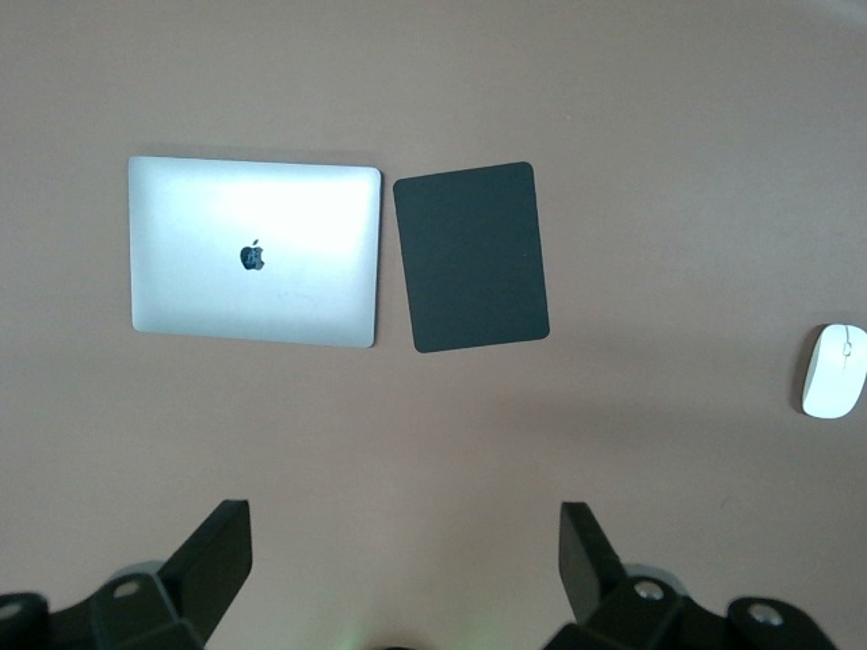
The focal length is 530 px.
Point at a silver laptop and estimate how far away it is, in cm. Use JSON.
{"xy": [260, 251], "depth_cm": 62.8}
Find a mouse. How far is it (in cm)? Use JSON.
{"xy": [837, 364], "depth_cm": 60.0}
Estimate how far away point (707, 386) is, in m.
0.634
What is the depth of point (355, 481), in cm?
67.3
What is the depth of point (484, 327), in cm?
63.6
